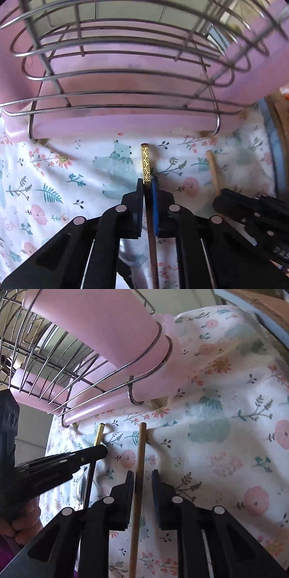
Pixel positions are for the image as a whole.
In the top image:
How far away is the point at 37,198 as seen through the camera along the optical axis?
0.09 m

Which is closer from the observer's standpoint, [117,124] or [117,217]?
[117,217]

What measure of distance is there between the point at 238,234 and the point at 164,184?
77 mm

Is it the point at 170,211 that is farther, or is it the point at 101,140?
the point at 101,140

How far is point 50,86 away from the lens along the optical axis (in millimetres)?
88

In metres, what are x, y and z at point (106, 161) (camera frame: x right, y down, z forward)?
(-0.032, 0.015, 0.113)

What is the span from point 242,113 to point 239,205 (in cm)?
13.4

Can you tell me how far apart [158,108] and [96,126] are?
46 millimetres

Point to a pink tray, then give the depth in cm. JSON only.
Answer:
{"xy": [107, 126], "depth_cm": 9.4}

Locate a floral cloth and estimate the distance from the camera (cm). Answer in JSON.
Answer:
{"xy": [43, 178], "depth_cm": 9.5}

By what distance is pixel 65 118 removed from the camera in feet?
0.28

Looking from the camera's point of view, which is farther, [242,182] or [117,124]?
[242,182]

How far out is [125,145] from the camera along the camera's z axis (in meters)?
0.12

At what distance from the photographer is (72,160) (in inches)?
4.21

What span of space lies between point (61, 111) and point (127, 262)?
0.449 ft

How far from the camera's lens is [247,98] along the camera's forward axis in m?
0.09

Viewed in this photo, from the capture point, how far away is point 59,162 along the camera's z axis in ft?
0.34

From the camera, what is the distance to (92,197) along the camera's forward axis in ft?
0.34

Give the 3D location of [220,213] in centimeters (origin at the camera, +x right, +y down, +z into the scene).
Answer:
(7.6, 6.9, 11.0)
